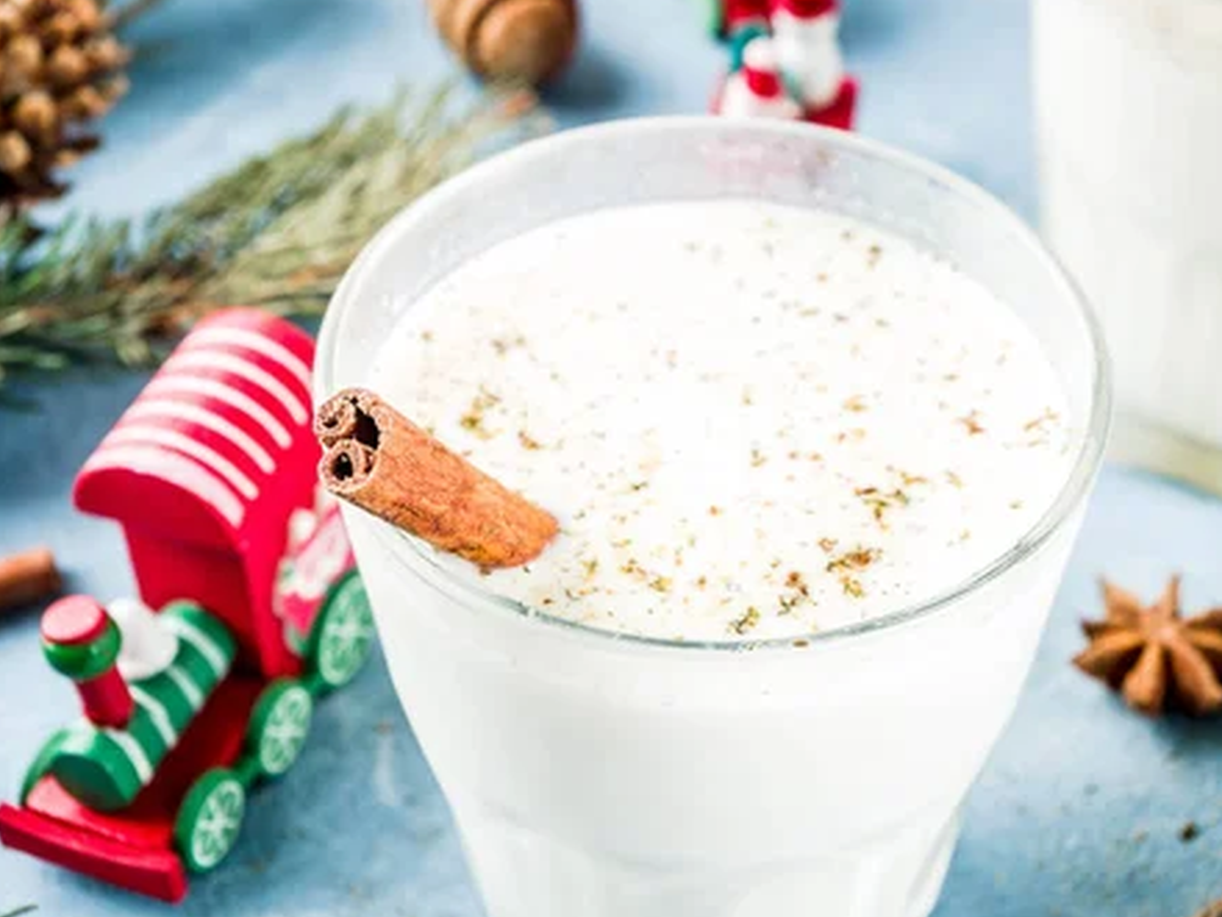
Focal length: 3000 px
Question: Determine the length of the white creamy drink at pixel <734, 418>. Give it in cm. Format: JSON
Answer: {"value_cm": 7.9}

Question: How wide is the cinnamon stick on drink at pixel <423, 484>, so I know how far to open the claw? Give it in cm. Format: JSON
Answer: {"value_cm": 0.9}

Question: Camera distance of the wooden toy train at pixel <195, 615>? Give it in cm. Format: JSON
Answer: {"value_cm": 38.7}

